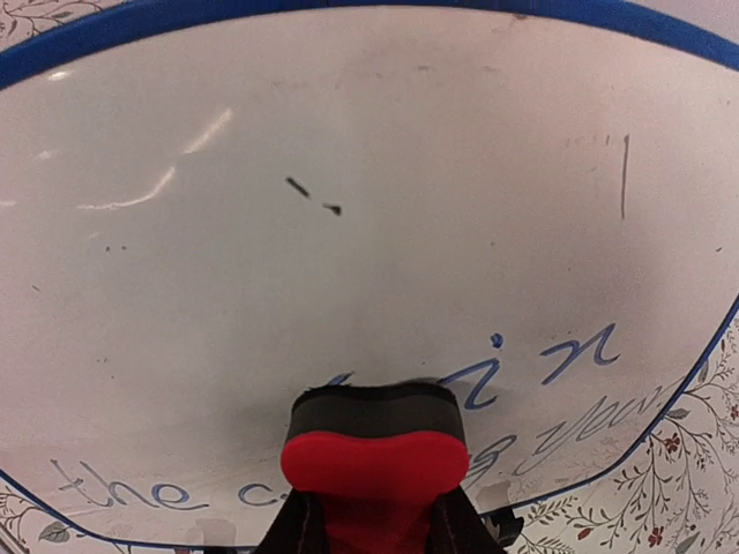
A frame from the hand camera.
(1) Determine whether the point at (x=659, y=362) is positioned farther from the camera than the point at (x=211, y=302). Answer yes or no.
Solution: yes
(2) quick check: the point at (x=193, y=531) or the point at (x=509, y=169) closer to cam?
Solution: the point at (x=509, y=169)
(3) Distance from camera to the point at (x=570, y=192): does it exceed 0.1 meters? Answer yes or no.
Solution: no
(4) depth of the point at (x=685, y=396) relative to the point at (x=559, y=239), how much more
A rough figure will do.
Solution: 0.15 meters
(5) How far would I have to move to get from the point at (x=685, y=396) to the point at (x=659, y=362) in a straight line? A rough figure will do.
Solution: 0.19 meters
